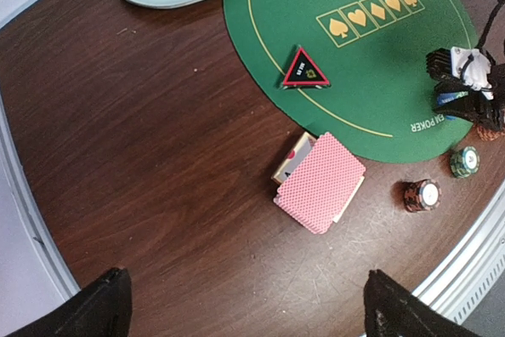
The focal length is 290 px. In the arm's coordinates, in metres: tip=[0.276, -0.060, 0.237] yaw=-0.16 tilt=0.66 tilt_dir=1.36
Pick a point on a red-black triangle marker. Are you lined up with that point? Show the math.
Red-black triangle marker: pixel (304, 73)
Spot straight below the gripper: (237, 234)
Error right in the image ≈ 0.082 m
Error up in the image ≈ 0.193 m
Image right, in the arm's axes = (cos(yaw), sin(yaw)) = (cos(-0.16), sin(-0.16)) = (0.987, -0.159)
Image up, in the arm's axes = (-sin(yaw), cos(yaw)) = (0.159, 0.987)
Move = error right · image right + error up · image up = 0.082 · (0.987, -0.159) + 0.193 · (0.159, 0.987) = (0.112, 0.177) m
New position = tip + move = (0.276, -0.060) + (0.112, 0.177) = (0.388, 0.117) m
Distance to move = √(0.112² + 0.177²) = 0.209 m
Lined up (within 0.02 m)? 0.209 ≥ 0.02, so no
